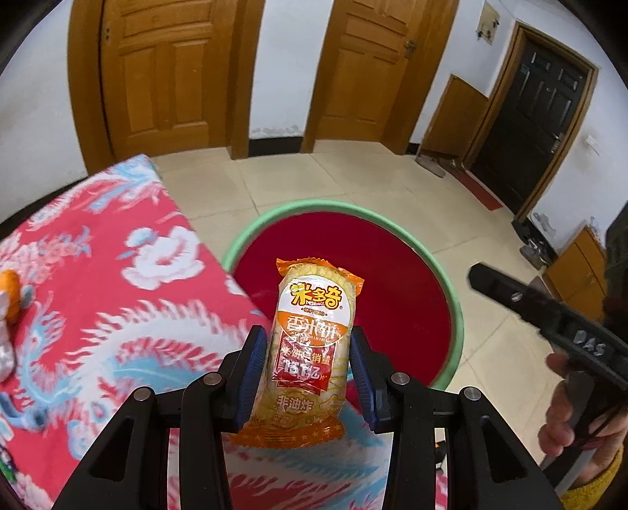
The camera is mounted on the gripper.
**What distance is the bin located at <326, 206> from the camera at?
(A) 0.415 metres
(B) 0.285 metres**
B

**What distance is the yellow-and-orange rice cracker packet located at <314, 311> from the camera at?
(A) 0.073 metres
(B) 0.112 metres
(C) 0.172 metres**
B

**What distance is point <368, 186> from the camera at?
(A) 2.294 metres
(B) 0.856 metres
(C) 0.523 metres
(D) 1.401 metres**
D

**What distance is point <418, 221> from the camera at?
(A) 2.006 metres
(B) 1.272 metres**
B

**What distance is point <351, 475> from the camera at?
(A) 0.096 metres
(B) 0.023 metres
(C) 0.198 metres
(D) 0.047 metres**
A

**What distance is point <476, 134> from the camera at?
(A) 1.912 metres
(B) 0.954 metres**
A

